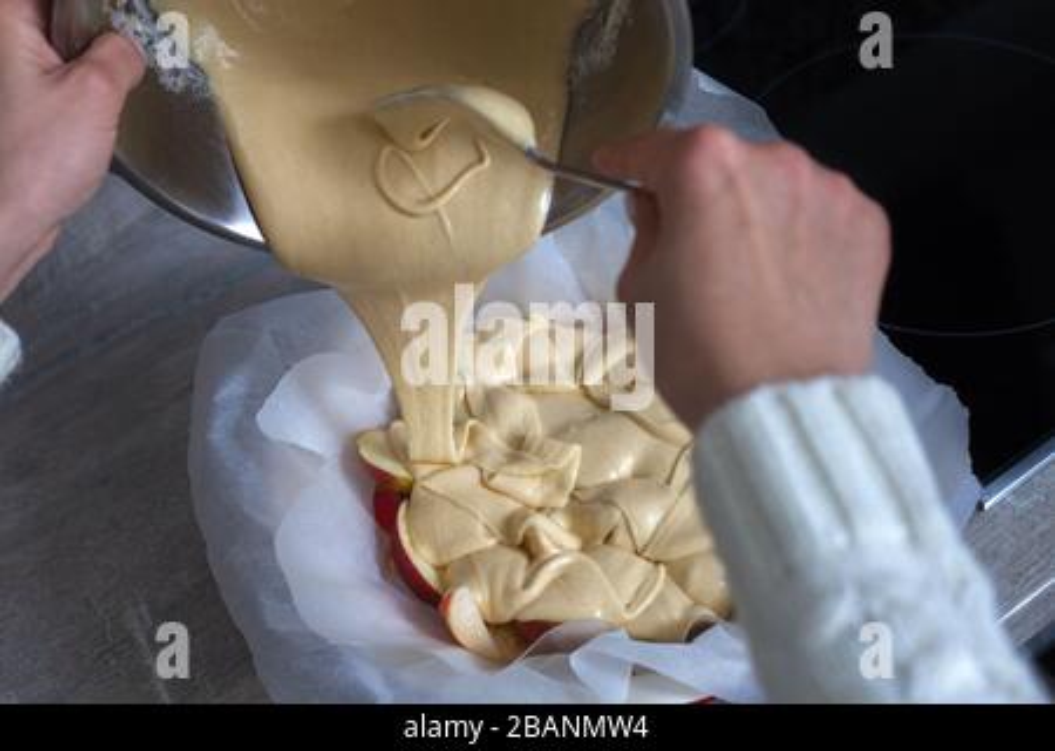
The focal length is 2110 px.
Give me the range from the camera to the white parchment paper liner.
96.7 centimeters
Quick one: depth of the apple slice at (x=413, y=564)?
97.6 centimeters
